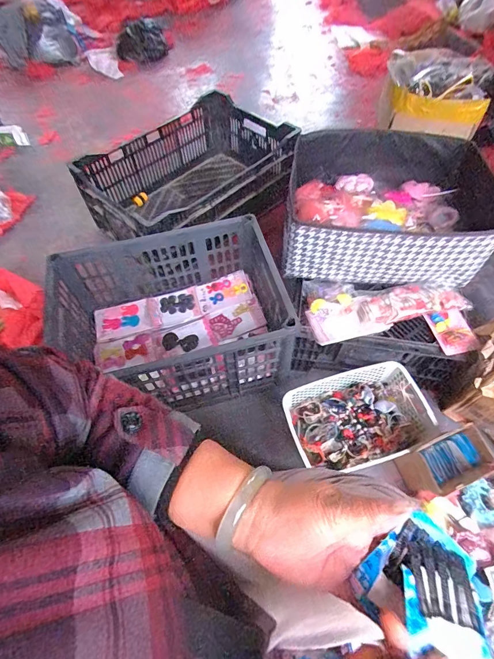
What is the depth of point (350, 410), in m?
0.73
